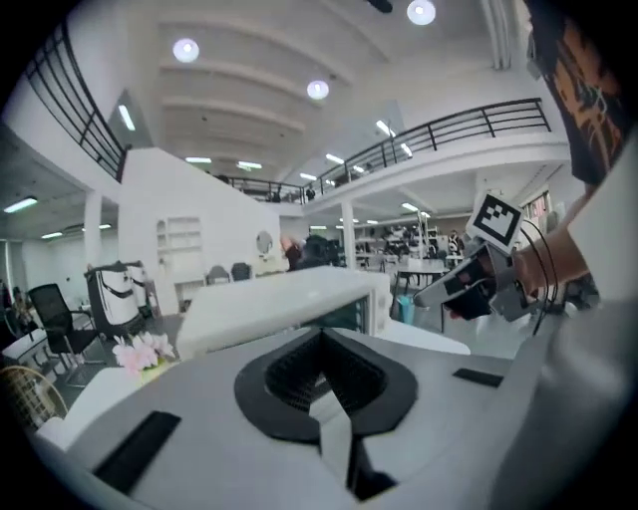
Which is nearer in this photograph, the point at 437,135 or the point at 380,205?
the point at 437,135

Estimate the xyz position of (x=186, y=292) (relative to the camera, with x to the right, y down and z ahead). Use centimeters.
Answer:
(-267.0, 76.5, 240.2)

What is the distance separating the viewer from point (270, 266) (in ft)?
12.030

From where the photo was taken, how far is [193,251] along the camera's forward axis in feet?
8.482

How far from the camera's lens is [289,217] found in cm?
563.7

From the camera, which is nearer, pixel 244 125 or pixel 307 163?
pixel 244 125

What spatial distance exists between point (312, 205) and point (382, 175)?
8.869 feet

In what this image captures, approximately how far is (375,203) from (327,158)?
8.467 feet

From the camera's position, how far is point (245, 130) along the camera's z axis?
12.642 feet

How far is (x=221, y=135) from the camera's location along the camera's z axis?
375.4 centimetres

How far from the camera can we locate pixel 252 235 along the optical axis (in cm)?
348.9

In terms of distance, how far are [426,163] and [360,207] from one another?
2.499 m

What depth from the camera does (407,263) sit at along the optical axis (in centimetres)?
207.9

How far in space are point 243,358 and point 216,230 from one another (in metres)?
3.660

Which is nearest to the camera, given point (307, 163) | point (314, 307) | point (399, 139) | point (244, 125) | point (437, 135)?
point (314, 307)

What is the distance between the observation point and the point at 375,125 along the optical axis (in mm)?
3447

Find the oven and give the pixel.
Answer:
[290, 303]

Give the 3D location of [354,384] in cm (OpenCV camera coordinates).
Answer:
(2.0, 7.4, 6.8)
